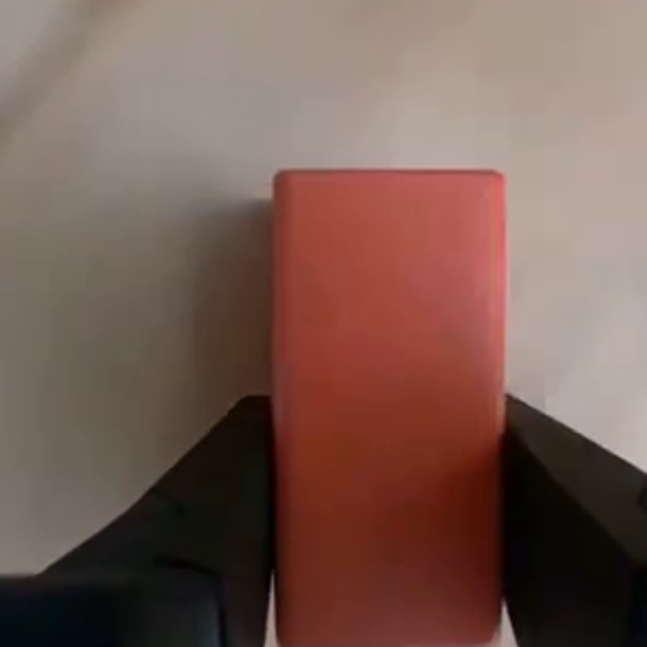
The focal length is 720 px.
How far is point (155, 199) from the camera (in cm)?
10.9
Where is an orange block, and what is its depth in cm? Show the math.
Pixel: (389, 235)
Endpoints: (274, 410), (502, 410)
Apparent size = 502 − 274 = 228 px
Actual size ≈ 2.7 cm
Depth = focal length × actual size ÷ apparent size = 720 × 2.7 ÷ 228 = 8.5 cm
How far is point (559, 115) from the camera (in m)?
0.13
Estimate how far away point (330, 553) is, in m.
0.08
